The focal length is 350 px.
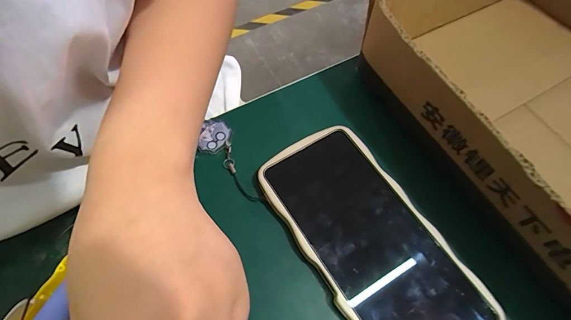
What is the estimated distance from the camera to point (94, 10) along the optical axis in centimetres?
15.5

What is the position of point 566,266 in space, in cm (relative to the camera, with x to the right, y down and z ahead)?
(15.7, 5.9, 19.2)

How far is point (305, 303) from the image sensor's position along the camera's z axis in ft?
0.714

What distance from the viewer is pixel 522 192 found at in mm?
193

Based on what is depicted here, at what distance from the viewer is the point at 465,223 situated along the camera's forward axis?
255mm

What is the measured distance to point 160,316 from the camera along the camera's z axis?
135mm

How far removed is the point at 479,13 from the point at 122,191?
1.109ft

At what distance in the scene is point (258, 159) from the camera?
0.256m

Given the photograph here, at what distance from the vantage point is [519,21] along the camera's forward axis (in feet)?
1.024

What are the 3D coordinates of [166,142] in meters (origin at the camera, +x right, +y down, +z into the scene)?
(-0.062, -0.009, 0.179)

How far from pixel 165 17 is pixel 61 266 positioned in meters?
0.162

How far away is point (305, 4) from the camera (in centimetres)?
139.8

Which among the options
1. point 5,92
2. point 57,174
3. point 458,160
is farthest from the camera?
point 458,160

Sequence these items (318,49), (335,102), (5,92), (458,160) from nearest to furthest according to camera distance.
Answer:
(5,92) < (458,160) < (335,102) < (318,49)

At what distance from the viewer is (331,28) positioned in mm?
1343

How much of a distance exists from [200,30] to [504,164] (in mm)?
205

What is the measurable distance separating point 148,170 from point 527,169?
0.196m

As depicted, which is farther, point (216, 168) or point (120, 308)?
point (216, 168)

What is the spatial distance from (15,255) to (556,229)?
1.050 feet

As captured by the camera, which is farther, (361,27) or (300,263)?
(361,27)

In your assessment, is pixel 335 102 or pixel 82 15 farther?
pixel 335 102

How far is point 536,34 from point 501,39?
1.32 inches

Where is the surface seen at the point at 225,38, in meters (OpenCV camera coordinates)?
(-0.043, -0.087, 0.247)
